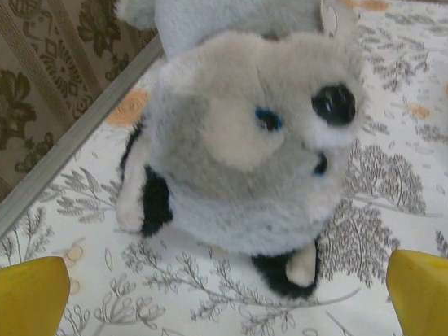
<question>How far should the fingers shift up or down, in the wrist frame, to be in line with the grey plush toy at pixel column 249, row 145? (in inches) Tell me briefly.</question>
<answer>Offset is 0.8 in up.</answer>
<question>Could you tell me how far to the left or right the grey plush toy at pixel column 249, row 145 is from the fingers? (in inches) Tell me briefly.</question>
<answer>0.4 in right to line up with the grey plush toy at pixel column 249, row 145.</answer>
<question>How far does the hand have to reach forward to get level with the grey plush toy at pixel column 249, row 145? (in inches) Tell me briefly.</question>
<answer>Approx. 1.8 in.</answer>
